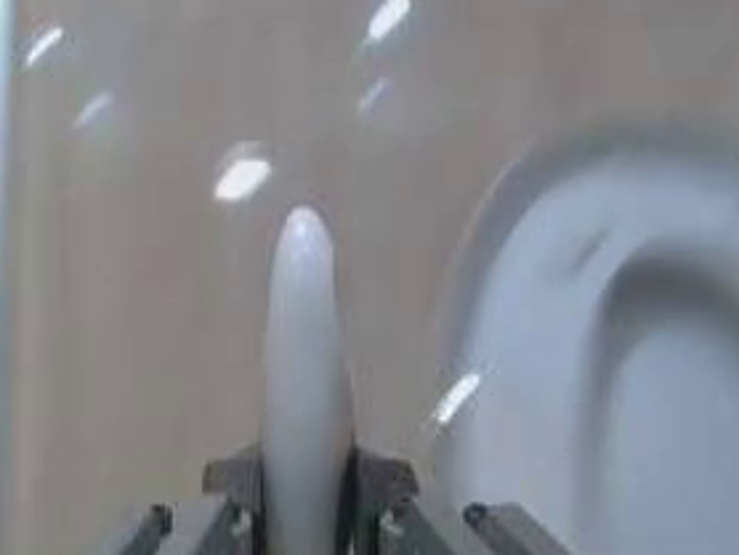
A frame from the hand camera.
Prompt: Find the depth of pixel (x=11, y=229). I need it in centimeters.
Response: It's about 89.0 cm away.

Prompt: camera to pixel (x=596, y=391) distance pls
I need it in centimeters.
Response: Somewhere near 59.4 cm.

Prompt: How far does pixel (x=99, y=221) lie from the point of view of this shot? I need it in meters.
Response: It's roughly 0.898 m from the lens.

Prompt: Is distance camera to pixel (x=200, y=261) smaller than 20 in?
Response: No.

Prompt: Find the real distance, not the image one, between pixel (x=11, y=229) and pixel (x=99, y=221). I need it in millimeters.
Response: The distance is about 95 mm.

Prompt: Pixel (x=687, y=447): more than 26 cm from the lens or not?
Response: Yes.

